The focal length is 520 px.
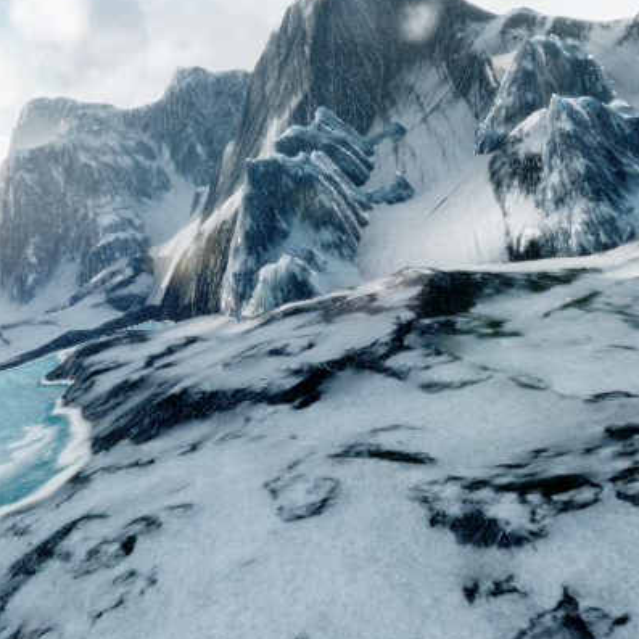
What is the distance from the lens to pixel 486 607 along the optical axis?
4.03 meters

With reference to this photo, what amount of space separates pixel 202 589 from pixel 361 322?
27.0 ft

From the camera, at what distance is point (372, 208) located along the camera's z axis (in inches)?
1123

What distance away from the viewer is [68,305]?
153ft

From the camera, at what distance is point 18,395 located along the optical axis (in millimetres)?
20383

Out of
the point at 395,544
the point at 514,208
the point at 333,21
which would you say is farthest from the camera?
the point at 333,21

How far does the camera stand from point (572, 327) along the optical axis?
33.3ft

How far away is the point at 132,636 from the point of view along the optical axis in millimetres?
4503

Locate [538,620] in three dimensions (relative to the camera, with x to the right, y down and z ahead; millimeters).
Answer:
(1421, 1968, 3801)

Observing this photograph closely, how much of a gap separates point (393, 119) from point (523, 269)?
69.8 ft

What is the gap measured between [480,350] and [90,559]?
23.8 feet

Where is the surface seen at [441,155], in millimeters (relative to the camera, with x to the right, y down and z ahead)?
(7205, -9982, 31006)

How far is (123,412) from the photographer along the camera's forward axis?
41.0 feet

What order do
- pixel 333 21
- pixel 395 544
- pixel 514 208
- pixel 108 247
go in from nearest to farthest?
pixel 395 544
pixel 514 208
pixel 333 21
pixel 108 247

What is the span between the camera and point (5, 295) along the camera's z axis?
5663 centimetres

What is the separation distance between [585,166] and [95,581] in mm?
20641

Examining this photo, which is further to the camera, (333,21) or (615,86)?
(333,21)

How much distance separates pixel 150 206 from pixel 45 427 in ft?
174

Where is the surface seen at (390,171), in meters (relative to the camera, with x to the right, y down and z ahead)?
(4.36, -9.51, 32.50)

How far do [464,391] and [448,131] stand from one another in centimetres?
2853

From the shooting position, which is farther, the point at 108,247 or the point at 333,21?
the point at 108,247

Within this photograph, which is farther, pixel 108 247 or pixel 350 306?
pixel 108 247

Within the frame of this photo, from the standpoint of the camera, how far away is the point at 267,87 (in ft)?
145
